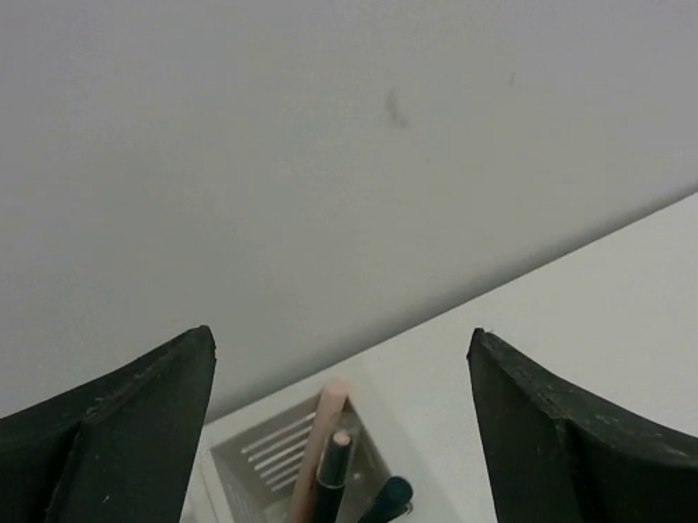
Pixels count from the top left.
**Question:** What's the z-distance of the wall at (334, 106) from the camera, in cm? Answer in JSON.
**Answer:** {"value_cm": 30}

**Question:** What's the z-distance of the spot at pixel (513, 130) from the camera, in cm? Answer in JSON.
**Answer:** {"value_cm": 36}

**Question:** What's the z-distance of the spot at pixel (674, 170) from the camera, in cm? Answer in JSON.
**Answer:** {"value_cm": 46}

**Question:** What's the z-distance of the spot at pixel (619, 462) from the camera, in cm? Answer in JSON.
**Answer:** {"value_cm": 6}

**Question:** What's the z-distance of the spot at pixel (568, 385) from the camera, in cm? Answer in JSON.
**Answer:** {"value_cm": 10}

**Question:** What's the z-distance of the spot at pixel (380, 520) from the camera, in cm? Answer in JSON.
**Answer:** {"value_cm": 24}

